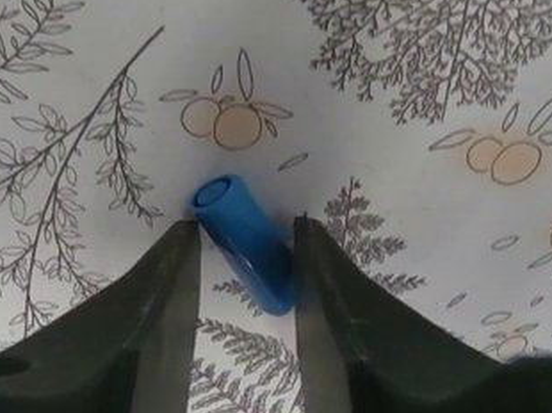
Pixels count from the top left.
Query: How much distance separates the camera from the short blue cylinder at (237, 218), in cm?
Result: About 14.4cm.
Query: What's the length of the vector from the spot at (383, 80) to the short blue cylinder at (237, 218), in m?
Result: About 0.040m.
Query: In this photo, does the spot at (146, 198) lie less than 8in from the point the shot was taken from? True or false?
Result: True.
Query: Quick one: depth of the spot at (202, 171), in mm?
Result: About 145mm.
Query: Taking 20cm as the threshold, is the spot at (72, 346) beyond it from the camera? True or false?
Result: False.
